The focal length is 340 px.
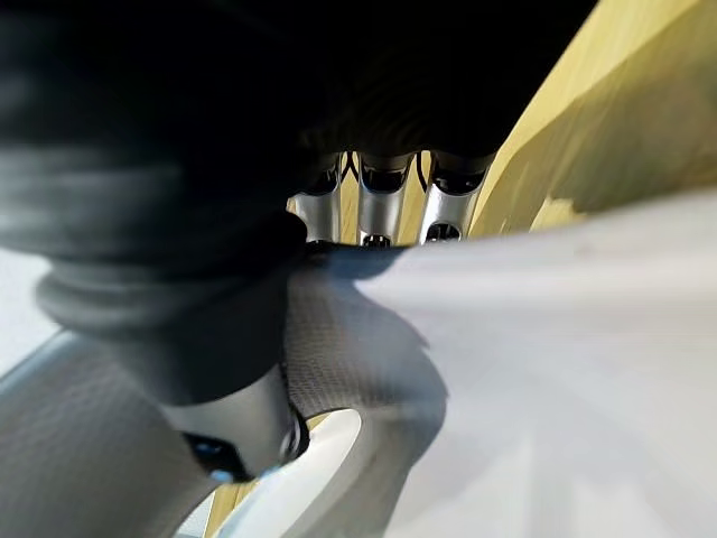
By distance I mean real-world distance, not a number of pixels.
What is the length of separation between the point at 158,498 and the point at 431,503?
0.061 meters

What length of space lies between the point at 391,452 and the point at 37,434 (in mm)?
76

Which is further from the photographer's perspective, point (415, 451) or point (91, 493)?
point (415, 451)

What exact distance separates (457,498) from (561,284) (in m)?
0.055

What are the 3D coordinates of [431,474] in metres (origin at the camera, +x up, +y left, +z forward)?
(-0.048, -0.020, 0.083)

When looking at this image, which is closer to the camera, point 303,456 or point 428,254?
point 428,254

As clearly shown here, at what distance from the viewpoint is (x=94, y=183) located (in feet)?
0.134

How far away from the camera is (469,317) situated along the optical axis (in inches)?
3.03

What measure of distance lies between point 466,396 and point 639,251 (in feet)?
0.161

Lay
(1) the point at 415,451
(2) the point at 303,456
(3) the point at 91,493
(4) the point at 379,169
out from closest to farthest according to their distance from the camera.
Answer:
1. (3) the point at 91,493
2. (1) the point at 415,451
3. (4) the point at 379,169
4. (2) the point at 303,456

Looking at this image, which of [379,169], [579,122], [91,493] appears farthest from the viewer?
[579,122]

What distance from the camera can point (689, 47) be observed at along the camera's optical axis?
0.316 ft

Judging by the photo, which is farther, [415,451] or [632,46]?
[632,46]

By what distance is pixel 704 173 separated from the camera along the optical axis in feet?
0.213

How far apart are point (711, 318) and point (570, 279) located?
27 mm

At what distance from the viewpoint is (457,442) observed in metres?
0.082

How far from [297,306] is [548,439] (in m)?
0.064

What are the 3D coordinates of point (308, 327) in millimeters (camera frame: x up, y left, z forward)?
(-11, 10, 80)

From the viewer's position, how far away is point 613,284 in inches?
2.84

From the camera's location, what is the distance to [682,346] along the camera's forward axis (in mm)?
70

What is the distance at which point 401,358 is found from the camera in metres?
0.082

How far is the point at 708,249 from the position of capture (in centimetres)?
6.6

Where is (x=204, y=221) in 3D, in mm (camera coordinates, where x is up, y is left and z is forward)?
(8, 20, 47)
